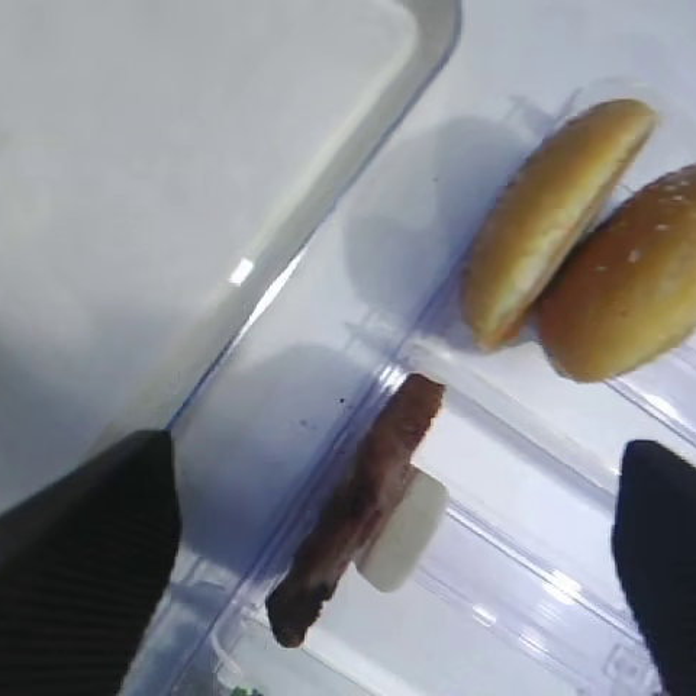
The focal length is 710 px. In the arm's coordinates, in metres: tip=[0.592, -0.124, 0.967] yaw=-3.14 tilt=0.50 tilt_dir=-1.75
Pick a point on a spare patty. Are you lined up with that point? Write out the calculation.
Spare patty: at (361, 508)
Spot straight below the gripper: (376, 445)
Offset right in the picture ≈ -0.004 m
Offset up in the picture ≈ -0.017 m
Picture right, in the arm's axes = (cos(yaw), sin(yaw)) = (cos(-3.14), sin(-3.14)) = (-1.000, -0.002)
Picture up, in the arm's axes = (-sin(yaw), cos(yaw)) = (0.002, -1.000)
Move = offset right × picture right + offset up × picture up = -0.004 × (-1.000, -0.002) + (-0.017) × (0.002, -1.000) = (0.004, 0.017) m
New position = tip + move = (0.592, -0.124) + (0.004, 0.017) = (0.596, -0.107) m
Distance to move = √(0.004² + 0.017²) = 0.017 m
Lined up (within 0.02 m)? 0.017 < 0.02, so yes
